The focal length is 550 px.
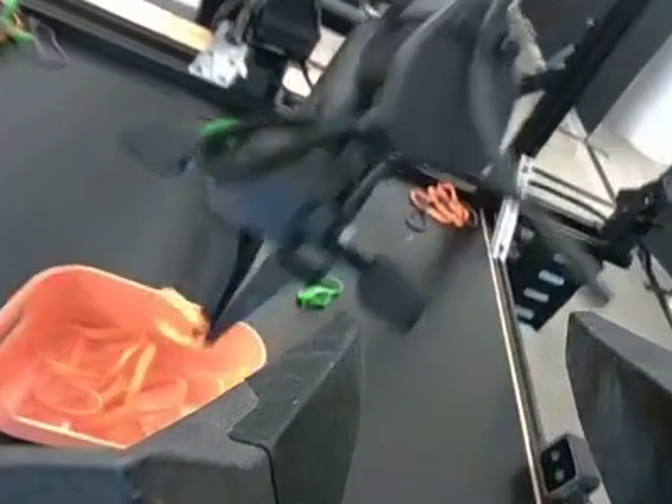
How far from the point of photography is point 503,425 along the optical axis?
0.518 metres

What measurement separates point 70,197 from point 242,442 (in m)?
0.513

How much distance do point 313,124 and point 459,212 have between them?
49.4 centimetres

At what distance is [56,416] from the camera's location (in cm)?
36.5

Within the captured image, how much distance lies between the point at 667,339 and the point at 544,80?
221.2 centimetres

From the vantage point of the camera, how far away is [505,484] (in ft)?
1.543

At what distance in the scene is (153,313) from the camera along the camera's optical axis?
0.419m

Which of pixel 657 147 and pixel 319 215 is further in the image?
pixel 657 147

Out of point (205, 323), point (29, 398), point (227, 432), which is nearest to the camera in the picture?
point (227, 432)

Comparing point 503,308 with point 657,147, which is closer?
point 503,308

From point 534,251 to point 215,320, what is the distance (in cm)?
62.9

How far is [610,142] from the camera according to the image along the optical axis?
375.2 centimetres

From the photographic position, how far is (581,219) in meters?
0.865

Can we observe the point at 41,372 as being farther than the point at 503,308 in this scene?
No

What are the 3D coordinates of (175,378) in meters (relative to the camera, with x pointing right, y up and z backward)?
(-0.114, -0.091, -0.419)

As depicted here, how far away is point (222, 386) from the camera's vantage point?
1.410 ft

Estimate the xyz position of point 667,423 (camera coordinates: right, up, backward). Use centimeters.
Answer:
(4.3, -2.2, -6.6)

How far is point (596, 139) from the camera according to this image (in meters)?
3.691

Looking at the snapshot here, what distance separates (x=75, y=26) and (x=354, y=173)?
0.565 m

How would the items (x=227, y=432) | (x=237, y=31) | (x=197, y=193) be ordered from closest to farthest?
(x=227, y=432) < (x=197, y=193) < (x=237, y=31)

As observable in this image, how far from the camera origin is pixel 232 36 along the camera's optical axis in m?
0.795

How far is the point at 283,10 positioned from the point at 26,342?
0.435 m

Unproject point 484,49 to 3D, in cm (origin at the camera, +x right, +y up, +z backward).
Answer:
(6.3, 8.6, -22.3)
